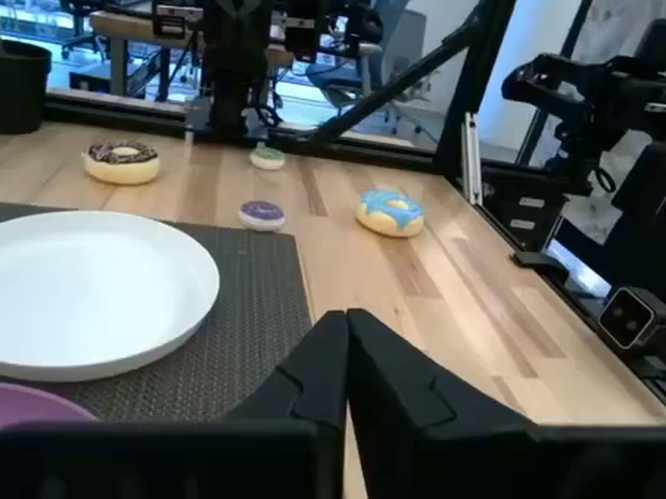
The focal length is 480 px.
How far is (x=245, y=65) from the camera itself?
2.099 ft

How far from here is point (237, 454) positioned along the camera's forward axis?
3.4cm

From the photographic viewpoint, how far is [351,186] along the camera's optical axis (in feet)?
2.25

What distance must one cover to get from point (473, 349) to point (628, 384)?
0.431 ft

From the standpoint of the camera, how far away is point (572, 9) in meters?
3.24

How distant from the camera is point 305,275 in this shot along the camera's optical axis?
0.45 meters

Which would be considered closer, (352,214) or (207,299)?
(207,299)

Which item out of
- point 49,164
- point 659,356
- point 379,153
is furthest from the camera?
point 379,153

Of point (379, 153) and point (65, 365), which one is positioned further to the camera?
point (379, 153)

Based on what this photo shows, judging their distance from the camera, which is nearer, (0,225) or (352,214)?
(0,225)

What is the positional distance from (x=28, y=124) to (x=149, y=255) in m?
0.36

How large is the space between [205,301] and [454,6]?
14.324 ft

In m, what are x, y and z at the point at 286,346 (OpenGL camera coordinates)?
(-0.035, -0.072, -0.351)

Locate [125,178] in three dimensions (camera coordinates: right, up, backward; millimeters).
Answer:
(-236, 80, -529)

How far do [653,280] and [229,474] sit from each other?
2776 mm

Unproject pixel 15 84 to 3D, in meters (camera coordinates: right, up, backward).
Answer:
(-0.396, 0.206, -0.568)

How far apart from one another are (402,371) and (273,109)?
742mm

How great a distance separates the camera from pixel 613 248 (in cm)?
266.5

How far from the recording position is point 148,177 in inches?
21.64

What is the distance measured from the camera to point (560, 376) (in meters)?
0.40

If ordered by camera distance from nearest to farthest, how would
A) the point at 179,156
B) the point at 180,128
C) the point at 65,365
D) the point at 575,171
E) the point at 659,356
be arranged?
the point at 65,365 → the point at 659,356 → the point at 179,156 → the point at 180,128 → the point at 575,171

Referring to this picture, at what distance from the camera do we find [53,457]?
1.31 inches

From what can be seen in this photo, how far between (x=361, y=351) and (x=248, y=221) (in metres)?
0.43
